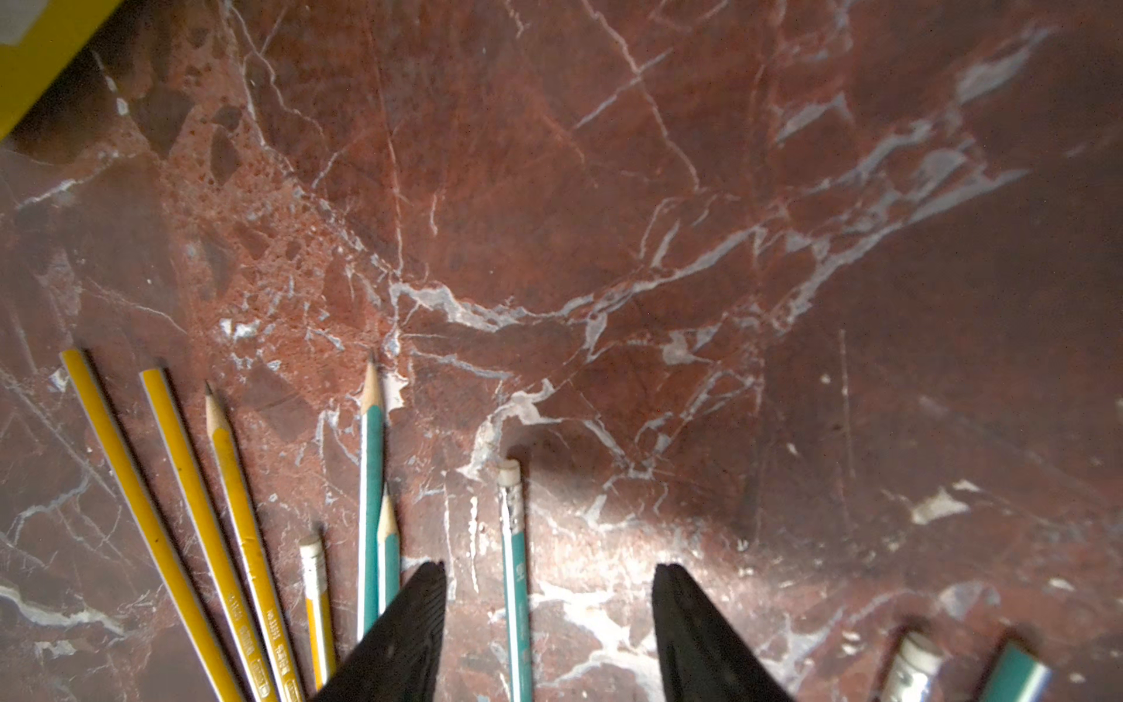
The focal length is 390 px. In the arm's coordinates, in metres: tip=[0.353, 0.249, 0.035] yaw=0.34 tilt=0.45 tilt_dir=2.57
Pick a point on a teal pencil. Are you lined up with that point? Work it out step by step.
Teal pencil: pixel (516, 576)
Spot straight below the gripper: (576, 520)
Gap right in the image ≈ -0.018 m
Gap up in the image ≈ -0.018 m
Image right, in the arm's axes = (cos(yaw), sin(yaw)) = (cos(0.34), sin(0.34)) = (0.943, 0.333)
Image up, in the arm's axes = (-sin(yaw), cos(yaw)) = (-0.333, 0.943)
Move = gap right · image right + gap up · image up = -0.018 · (0.943, 0.333) + (-0.018) · (-0.333, 0.943) = (-0.011, -0.023) m
Target = tip + move = (0.353, 0.249) + (-0.011, -0.023) = (0.342, 0.226) m
Distance to move = √((-0.011)² + (-0.023)²) = 0.025 m
Lined up (within 0.02 m)? 0.025 ≥ 0.02, so no
